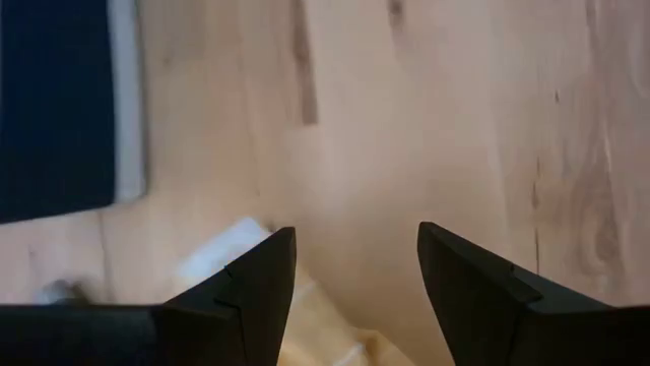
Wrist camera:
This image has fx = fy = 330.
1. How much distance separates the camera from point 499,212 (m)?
0.167 m
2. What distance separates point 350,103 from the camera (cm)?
19.1 cm
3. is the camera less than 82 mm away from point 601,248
No
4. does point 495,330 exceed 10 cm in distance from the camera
No
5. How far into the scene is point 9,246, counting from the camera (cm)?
27.5 cm
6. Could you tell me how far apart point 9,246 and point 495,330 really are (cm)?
36.8 cm
